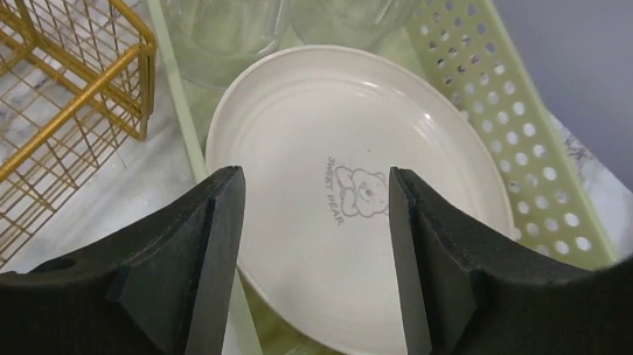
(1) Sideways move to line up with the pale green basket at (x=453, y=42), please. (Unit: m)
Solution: right 0.092 m
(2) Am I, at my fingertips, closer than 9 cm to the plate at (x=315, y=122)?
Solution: no
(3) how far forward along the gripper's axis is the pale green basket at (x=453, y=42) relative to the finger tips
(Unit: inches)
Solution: 6.9 in
